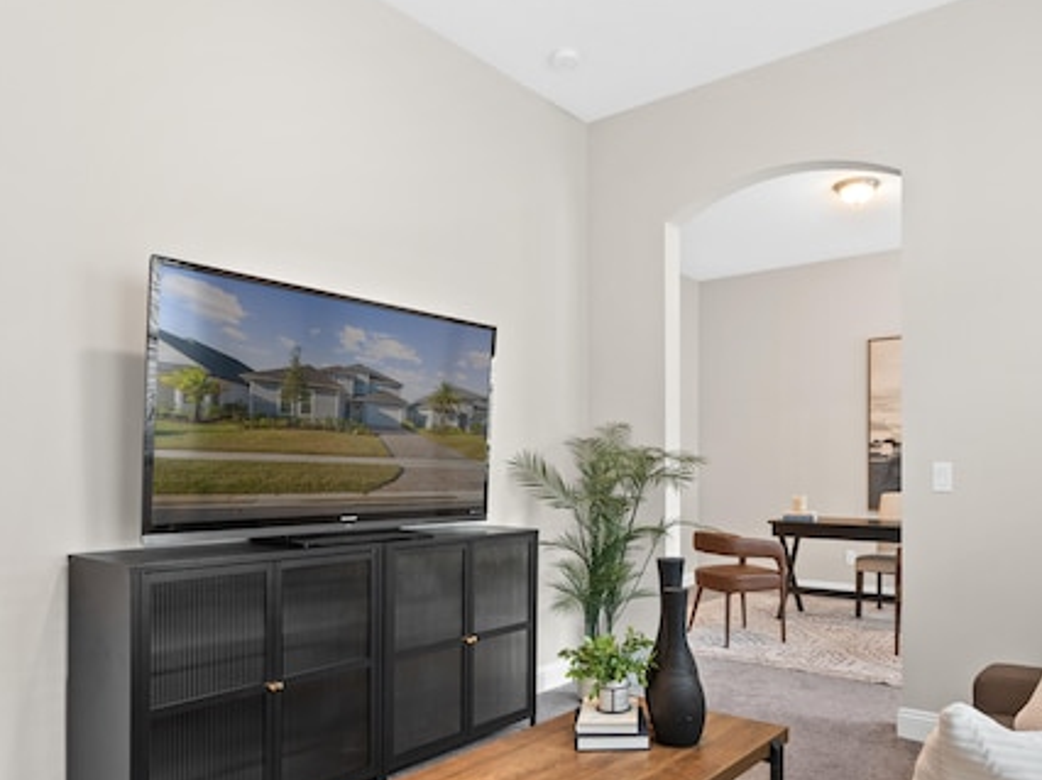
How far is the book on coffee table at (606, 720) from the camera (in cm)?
196.9
